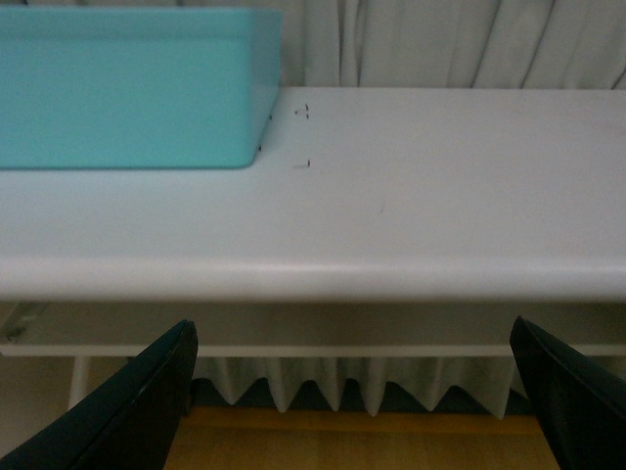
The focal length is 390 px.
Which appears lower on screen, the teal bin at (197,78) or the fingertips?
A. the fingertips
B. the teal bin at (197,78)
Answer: A
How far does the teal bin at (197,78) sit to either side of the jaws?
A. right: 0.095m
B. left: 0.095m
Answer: B
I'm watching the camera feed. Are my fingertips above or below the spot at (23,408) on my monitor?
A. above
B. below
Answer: A
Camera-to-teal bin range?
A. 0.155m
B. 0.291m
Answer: B
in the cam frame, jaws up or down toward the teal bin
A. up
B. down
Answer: A
